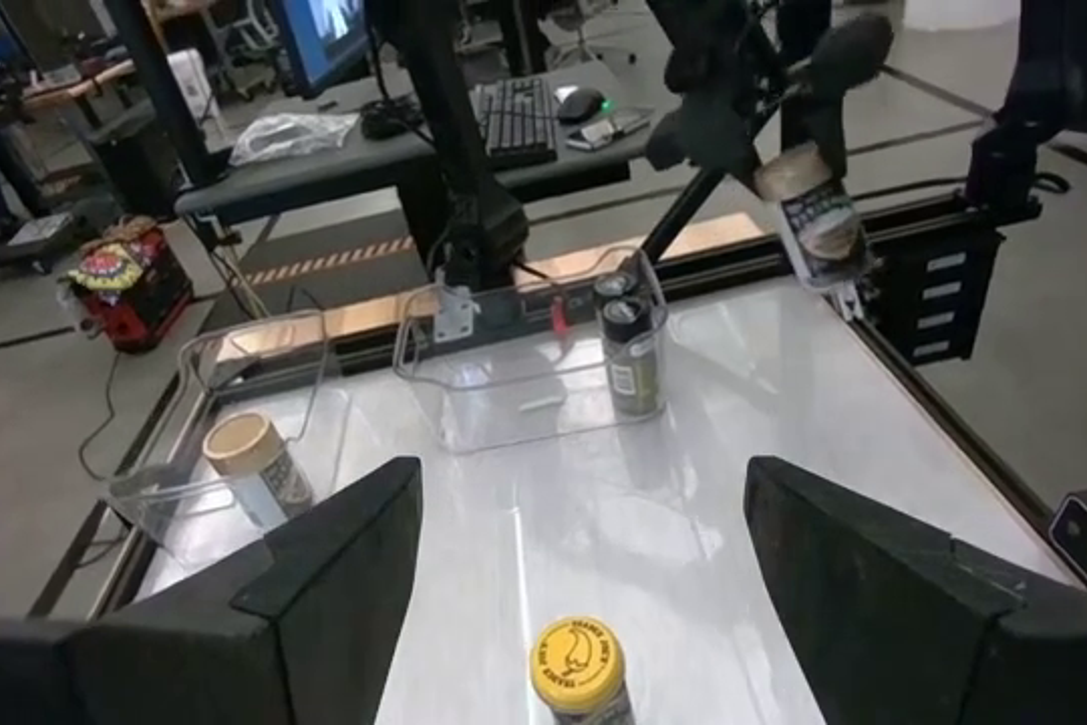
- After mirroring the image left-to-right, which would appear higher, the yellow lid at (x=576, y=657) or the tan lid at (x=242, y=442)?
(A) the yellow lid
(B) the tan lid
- (B) the tan lid
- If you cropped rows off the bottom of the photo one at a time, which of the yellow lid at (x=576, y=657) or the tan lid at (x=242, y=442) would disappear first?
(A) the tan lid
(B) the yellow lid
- (B) the yellow lid
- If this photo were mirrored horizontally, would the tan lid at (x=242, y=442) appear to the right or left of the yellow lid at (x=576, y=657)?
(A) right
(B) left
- (A) right
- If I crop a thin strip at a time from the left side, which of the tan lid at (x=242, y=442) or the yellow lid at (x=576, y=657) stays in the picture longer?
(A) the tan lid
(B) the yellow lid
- (B) the yellow lid
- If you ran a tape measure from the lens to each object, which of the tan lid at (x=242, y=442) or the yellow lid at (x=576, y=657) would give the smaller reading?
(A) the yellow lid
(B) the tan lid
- (A) the yellow lid
